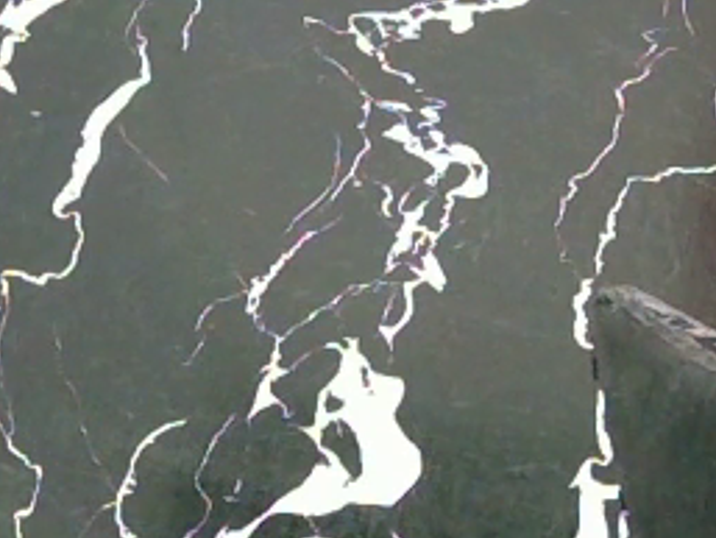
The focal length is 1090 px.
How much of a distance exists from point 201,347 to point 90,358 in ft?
0.087

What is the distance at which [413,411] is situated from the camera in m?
0.247

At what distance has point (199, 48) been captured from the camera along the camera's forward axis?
0.304 metres

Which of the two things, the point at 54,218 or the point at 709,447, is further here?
the point at 54,218

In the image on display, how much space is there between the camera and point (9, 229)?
27.3cm

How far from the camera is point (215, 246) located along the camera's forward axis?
0.885ft

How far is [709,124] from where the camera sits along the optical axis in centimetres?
28.8

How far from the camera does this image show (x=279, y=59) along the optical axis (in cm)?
30.1

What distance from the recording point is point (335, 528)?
0.234m

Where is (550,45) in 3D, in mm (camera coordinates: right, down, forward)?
(53, -62, 302)

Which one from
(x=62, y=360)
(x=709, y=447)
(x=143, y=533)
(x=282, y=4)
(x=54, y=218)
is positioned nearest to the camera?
(x=709, y=447)

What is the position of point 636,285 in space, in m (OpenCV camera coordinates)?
(0.066, 0.004, 0.263)

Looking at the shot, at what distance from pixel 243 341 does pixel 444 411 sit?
0.161 ft

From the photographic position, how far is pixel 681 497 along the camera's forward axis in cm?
12.1

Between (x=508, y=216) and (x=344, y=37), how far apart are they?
0.242 ft

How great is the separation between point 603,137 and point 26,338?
0.154 metres

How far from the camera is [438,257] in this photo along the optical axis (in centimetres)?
26.8

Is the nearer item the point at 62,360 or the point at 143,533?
the point at 143,533

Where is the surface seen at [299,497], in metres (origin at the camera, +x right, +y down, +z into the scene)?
(-0.013, 0.049, 0.237)

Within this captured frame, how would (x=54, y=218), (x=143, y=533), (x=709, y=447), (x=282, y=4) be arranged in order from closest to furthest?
(x=709, y=447) → (x=143, y=533) → (x=54, y=218) → (x=282, y=4)

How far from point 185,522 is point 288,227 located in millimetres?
77

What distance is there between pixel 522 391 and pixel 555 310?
0.023 m

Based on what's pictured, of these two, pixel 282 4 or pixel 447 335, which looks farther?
pixel 282 4
